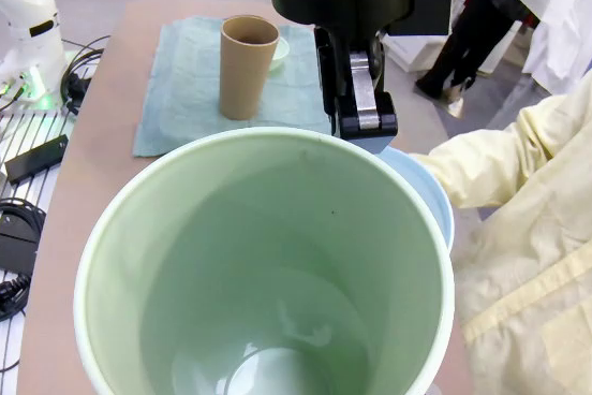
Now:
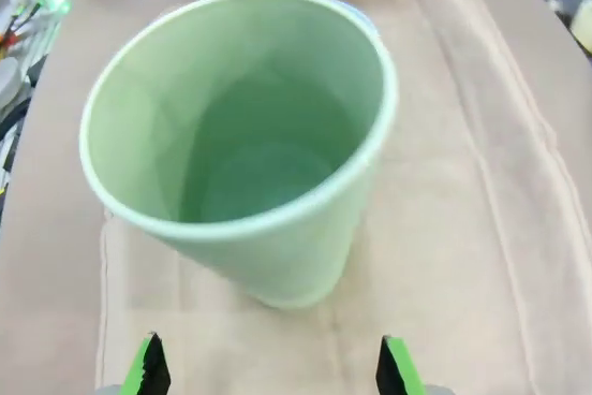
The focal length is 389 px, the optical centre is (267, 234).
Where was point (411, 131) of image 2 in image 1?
hidden
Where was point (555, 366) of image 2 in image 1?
out of view
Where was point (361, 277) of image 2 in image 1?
out of view
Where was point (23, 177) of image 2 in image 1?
[38, 319]
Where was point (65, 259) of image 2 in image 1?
out of view
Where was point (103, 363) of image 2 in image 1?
out of view
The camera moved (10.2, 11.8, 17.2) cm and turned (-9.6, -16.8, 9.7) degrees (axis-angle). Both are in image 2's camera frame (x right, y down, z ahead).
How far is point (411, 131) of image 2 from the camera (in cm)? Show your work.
In image 1: hidden, so can't triangulate
Estimated depth ≈ 25.4 cm
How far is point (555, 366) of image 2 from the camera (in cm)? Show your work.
In image 1: out of view, so can't triangulate
Estimated depth ≈ 18.5 cm
